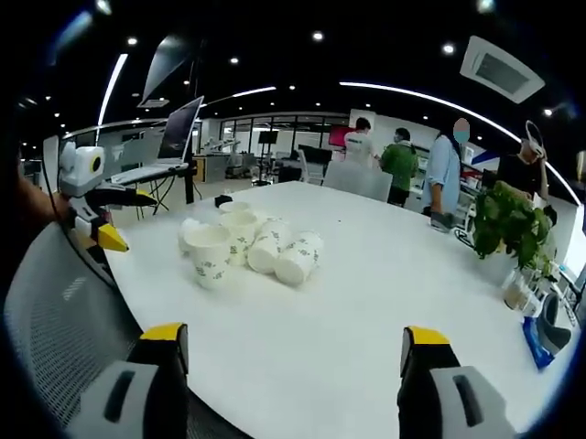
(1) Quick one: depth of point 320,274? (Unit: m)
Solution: Approximately 0.348 m.
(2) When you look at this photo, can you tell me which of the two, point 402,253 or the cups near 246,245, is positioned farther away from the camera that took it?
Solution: I'd go with point 402,253.
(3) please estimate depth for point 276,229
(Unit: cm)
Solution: 35.3 cm or so.
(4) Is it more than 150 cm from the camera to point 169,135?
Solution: No.
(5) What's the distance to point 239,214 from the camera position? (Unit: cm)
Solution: About 35.9 cm from the camera.
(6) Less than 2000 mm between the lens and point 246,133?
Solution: No.
